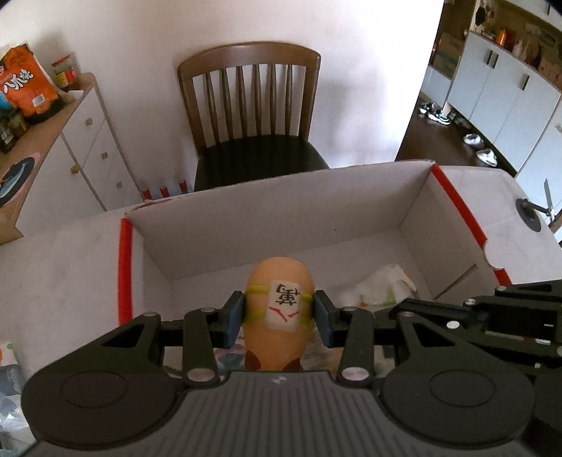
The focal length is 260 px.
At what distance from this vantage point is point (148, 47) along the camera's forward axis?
22.97 inches

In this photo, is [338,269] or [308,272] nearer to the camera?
[308,272]

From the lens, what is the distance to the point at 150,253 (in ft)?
0.672

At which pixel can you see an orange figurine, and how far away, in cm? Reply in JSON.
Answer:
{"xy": [280, 318], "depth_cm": 12.8}

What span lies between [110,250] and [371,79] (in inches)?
41.14

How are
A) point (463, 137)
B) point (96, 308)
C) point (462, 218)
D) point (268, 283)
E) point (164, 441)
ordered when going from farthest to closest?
point (463, 137)
point (96, 308)
point (462, 218)
point (268, 283)
point (164, 441)

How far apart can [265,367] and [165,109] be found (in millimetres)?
917

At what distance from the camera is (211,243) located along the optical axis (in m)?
0.221

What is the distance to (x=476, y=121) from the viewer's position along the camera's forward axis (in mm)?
1634

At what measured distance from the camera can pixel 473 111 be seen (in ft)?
5.323

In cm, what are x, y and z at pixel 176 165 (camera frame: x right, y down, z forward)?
(-41.5, -28.3, 99.3)

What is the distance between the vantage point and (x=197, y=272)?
0.252 metres

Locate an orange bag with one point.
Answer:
[25,91]

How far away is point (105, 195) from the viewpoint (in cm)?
68.1

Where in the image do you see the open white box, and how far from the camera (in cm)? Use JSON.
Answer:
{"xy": [281, 224], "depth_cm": 22.9}

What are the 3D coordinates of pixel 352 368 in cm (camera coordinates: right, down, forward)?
(2.0, 3.6, 6.2)

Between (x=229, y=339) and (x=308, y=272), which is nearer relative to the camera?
(x=229, y=339)

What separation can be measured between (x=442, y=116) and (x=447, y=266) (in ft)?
7.977

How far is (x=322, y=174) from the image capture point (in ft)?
0.636

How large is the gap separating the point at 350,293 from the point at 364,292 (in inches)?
0.91
